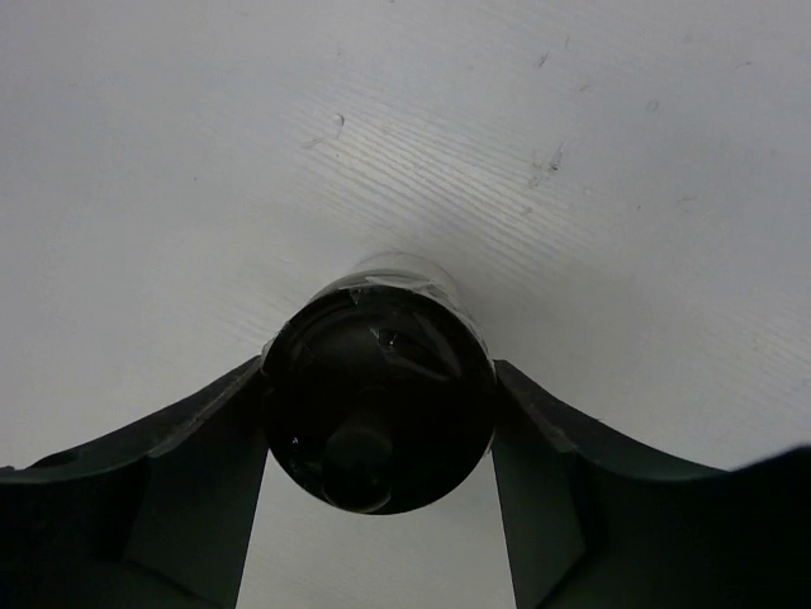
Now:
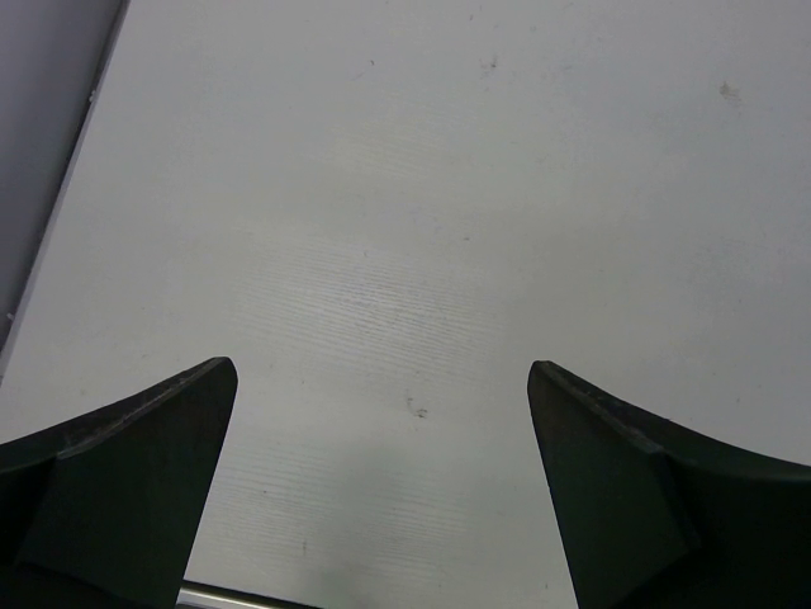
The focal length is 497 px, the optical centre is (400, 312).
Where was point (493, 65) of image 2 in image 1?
[552, 173]
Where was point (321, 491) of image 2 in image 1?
out of view
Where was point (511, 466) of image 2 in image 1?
out of view
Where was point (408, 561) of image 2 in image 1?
out of view
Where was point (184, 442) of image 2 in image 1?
on the gripper
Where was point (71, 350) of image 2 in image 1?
out of view
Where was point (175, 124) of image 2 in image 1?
[30, 173]
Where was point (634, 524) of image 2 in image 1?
on the gripper
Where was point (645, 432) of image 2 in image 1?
on the gripper
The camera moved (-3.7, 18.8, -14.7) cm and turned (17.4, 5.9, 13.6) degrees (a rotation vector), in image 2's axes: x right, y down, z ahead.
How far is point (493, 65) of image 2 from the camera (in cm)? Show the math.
In image 1: (552, 173)
Lens distortion: small
Without the rotation = (552, 173) rotated by (-17.4, -5.9, -13.6) degrees = (475, 304)
Parallax in y = 304 - 65 = 239 px
Pixels from centre = 304 - 312 = -8 px
Depth = (focal length * move down - pixels from centre * move ahead) / parallax = (497 * 18.8 - (-8) * (-14.7)) / 239 = (9343.6 - 117.6) / 239 = 9226 / 239 = 38.6 cm
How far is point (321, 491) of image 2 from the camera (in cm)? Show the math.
In image 1: out of view, so can't triangulate
Depth ~ 33.1 cm
